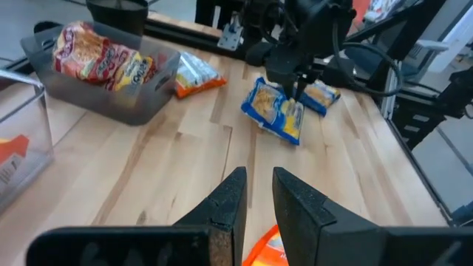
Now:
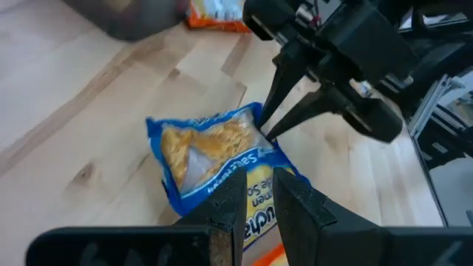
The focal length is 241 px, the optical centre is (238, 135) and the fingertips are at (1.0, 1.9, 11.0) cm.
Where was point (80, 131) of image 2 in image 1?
[131, 194]
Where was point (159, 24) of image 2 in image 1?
[158, 104]
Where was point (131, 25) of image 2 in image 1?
[142, 113]
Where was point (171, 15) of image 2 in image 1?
[165, 95]
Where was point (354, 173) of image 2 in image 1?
[333, 166]
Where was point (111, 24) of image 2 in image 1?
[129, 117]
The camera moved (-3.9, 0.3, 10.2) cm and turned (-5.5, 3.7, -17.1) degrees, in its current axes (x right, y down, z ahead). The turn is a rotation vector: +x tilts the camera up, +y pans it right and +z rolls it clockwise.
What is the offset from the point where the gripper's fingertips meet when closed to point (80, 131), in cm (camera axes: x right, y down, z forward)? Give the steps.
Match in image 1: (131, 194)
Lens distortion: small
Without the rotation = (131, 194) rotated by (5.5, -3.7, 17.1) degrees = (104, 135)
Shift in x = 104 - 80 = 24 px
Pixels from centre = 104 - 238 = -134 px
Depth = (focal length * move right - pixels from centre * move ahead) / shift = (241 * (-3.9) - (-134) * 10.2) / 24 = (-939.9 - (-1366.8)) / 24 = 426.9 / 24 = 17.8 cm
Right of the camera ≈ -11.8 cm
Down from the camera ≈ -0.3 cm
From the fingertips = (right, down, depth) - fingertips = (-11.8, -0.3, 17.8) - (1.0, 1.9, 11.0) = (-12.8, -2.2, 6.8) cm
Between the fingers? no
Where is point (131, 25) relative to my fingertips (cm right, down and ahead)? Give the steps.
Match in image 1: (142, 113)
Lens distortion: small
Without the rotation = (142, 113) rotated by (5.5, -3.7, 17.1) degrees = (136, 58)
Shift in y = 58 - 25 = 33 px
Pixels from centre = 58 - 135 = -77 px
Depth = (focal length * move down - pixels from centre * move ahead) / shift = (241 * 0.3 - (-77) * 10.2) / 33 = (72.3 - (-785.4)) / 33 = 857.7 / 33 = 26.0 cm
Right of the camera ≈ -11.7 cm
Down from the camera ≈ -12.0 cm
From the fingertips = (right, down, depth) - fingertips = (-11.7, -12.0, 26.0) - (1.0, 1.9, 11.0) = (-12.7, -13.9, 15.0) cm
Between the fingers? no
